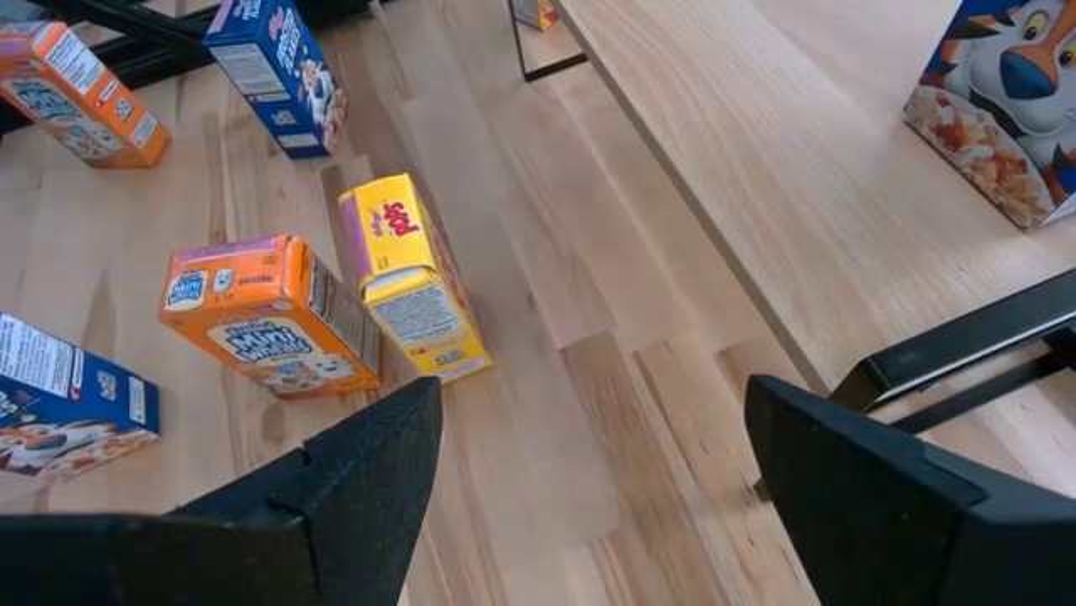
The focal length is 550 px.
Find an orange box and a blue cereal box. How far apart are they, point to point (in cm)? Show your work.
Orange box: at (256, 302), depth ≈ 27.4 cm
Blue cereal box: at (259, 39), depth ≈ 39.4 cm
Offset in the image plane ≈ 20.2 cm
Depth offset = 39.4 − 27.4 = 12.0 cm
Total distance = √(offset in the image plane² + depth offset²) = √(20.2² + 12.0²) = 23.5 cm
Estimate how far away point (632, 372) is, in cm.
35.6
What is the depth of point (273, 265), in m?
0.28
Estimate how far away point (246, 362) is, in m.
0.32
